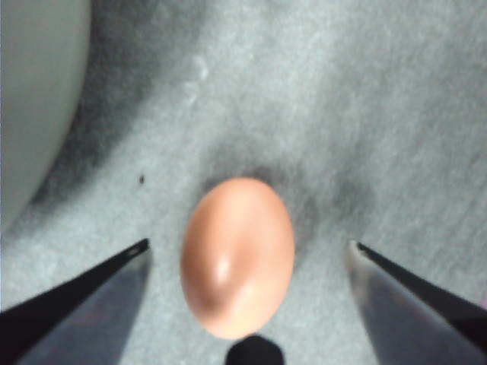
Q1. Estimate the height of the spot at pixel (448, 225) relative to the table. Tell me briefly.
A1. The spot at pixel (448, 225) is 0 in above the table.

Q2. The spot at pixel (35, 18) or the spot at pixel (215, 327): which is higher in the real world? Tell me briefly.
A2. The one that's higher is the spot at pixel (35, 18).

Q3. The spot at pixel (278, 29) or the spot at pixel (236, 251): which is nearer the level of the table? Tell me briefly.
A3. The one that's lower is the spot at pixel (278, 29).

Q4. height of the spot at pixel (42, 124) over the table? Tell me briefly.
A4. Relative to the table, the height of the spot at pixel (42, 124) is 2 in.

